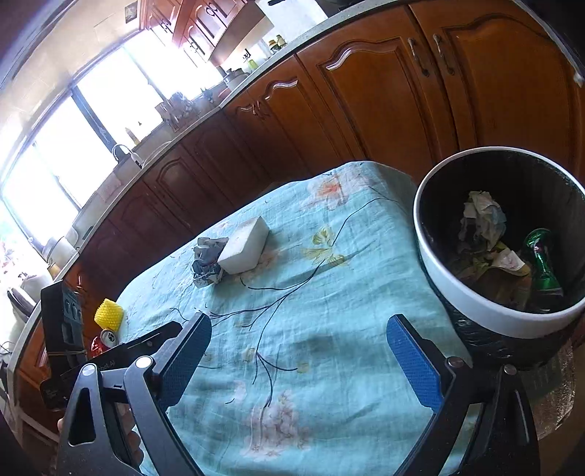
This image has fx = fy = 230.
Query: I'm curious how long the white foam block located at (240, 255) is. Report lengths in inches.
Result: 3.3 in
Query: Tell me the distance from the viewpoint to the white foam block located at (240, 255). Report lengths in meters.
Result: 0.248 m
